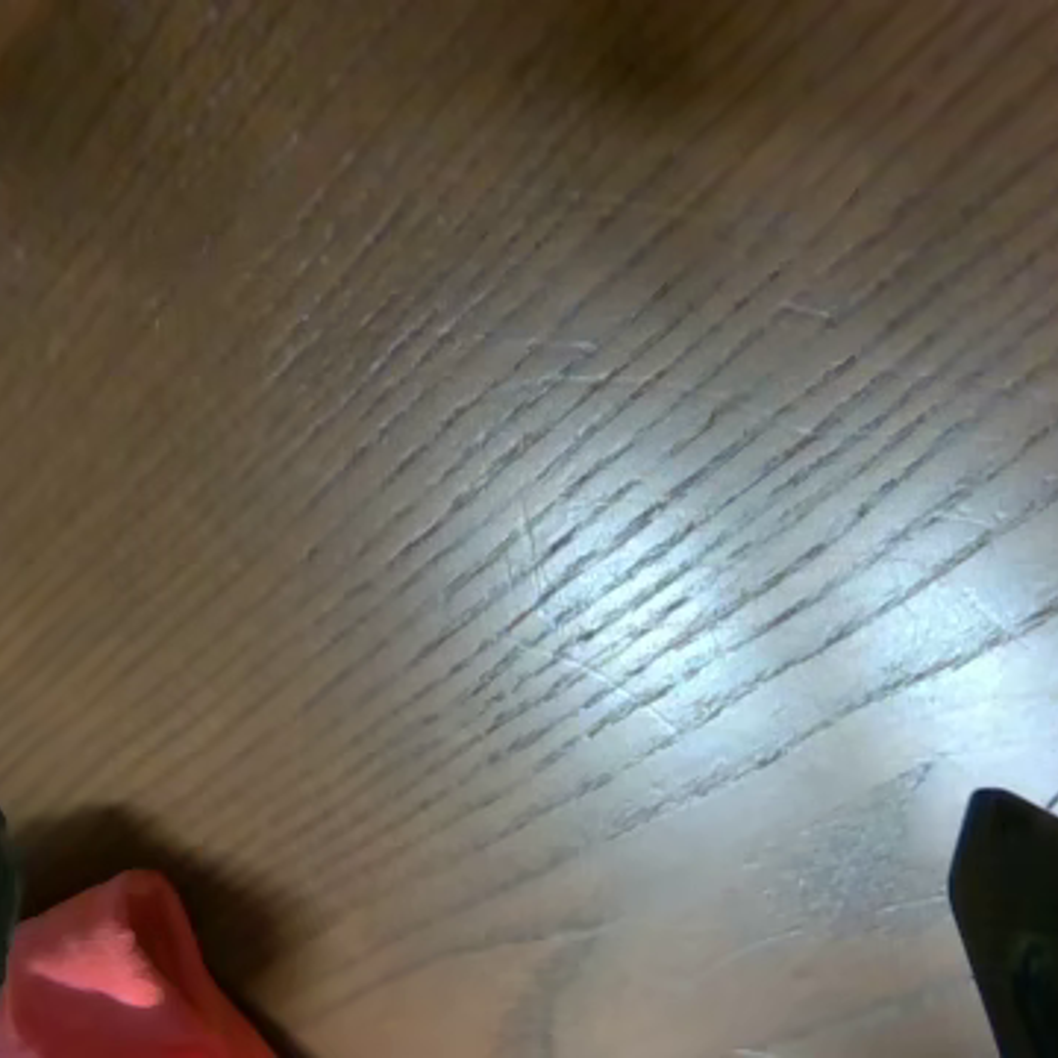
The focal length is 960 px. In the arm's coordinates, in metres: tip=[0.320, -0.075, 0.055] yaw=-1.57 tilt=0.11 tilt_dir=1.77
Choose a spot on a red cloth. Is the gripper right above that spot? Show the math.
Red cloth: pixel (110, 988)
Going straight down, the gripper lands at: (523, 561)
Offset right in the picture ≈ -0.086 m
Offset up in the picture ≈ -0.105 m
Picture right, in the arm's axes = (cos(yaw), sin(yaw)) = (cos(-1.57), sin(-1.57)) = (0.001, -1.000)
Picture up, in the arm's axes = (-sin(yaw), cos(yaw)) = (1.000, 0.001)
Move = offset right · picture right + offset up · picture up = -0.086 · (0.001, -1.000) + (-0.105) · (1.000, 0.001) = (-0.105, 0.086) m
Goal = tip + move = (0.320, -0.075) + (-0.105, 0.086) = (0.215, 0.011) m
Distance to move = √((-0.105)² + 0.086²) = 0.136 m
Lined up (within 0.02 m)? 0.136 ≥ 0.02, so no
